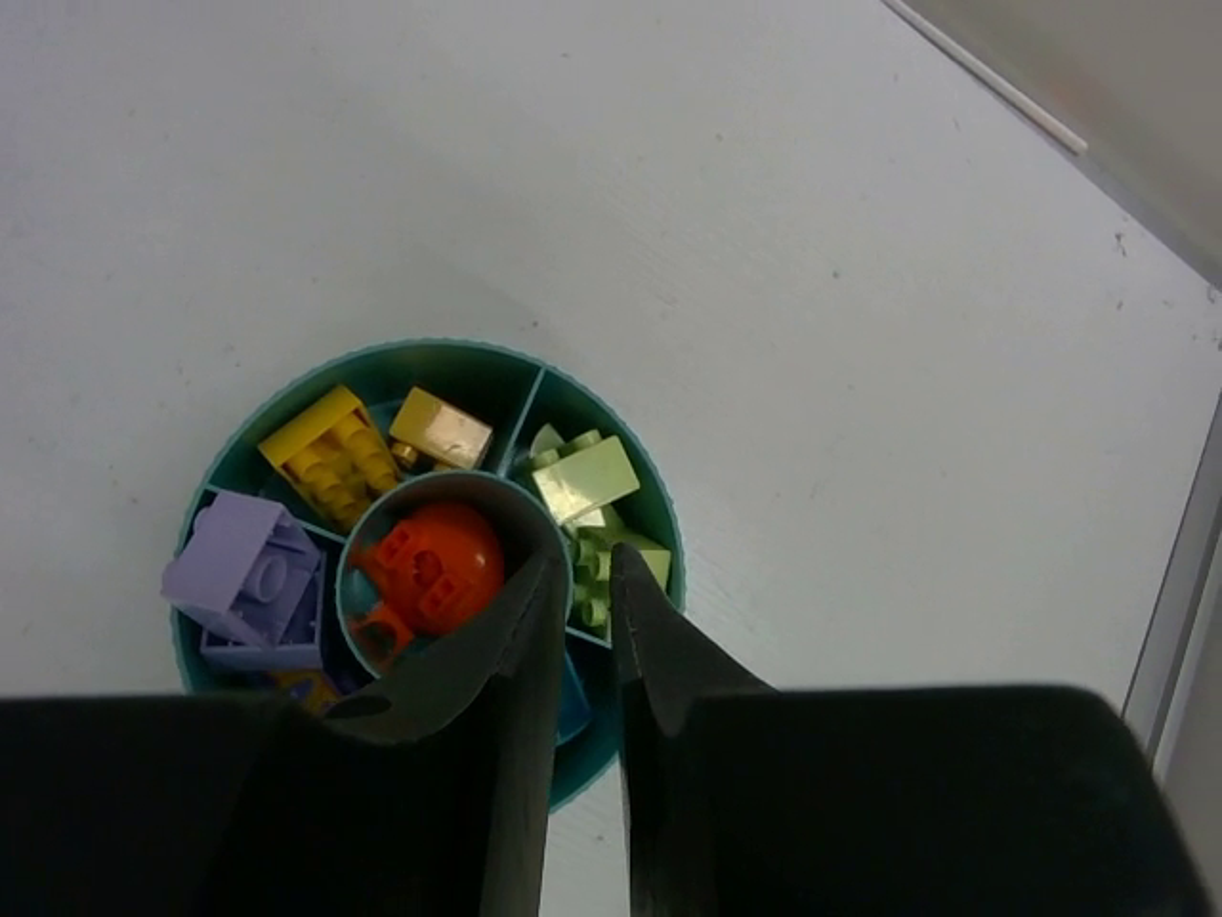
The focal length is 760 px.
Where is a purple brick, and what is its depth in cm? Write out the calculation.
Location: (243, 572)
Endpoints: (208, 631), (280, 507)
Size in pixels = √((280 - 208)² + (631 - 507)²) = 143 px
True size ≈ 3.8 cm
Distance from the camera = focal length · true size / size in pixels = 760 · 3.8 / 143 = 20.2 cm
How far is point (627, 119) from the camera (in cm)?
37.1
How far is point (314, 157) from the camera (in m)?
0.322
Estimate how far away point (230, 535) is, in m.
0.195
